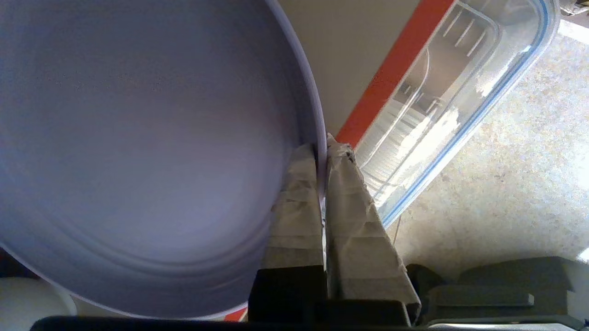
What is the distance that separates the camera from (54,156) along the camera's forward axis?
0.16 meters

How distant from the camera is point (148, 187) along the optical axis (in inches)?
6.40

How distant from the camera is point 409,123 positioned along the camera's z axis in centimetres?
30.3

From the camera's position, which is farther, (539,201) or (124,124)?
(539,201)

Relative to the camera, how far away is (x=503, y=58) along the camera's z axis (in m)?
0.24

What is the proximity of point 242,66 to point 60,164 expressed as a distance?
0.12m

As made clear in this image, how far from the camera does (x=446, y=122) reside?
28.1cm

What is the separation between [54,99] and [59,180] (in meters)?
0.04

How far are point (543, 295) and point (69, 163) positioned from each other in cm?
59.3

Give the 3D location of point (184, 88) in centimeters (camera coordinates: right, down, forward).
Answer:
(-5.2, -3.6, 13.5)

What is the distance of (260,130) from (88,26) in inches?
3.59

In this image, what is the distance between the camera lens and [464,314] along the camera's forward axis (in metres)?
0.43

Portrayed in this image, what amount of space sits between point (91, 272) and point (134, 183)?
0.175 ft

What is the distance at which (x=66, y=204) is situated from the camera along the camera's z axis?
16.1 cm

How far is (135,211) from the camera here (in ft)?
0.55

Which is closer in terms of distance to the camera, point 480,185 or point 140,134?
point 140,134

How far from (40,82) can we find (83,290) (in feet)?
0.35

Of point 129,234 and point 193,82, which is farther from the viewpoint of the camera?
point 129,234

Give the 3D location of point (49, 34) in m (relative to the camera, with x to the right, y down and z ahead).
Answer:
(-0.114, -0.061, 0.134)

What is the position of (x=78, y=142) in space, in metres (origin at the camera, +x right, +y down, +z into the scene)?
(-0.117, -0.013, 0.156)

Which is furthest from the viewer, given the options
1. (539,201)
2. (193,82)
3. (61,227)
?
(539,201)

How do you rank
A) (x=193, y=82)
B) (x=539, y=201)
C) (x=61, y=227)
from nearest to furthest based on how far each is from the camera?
(x=193, y=82), (x=61, y=227), (x=539, y=201)

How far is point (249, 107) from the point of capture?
0.13 metres
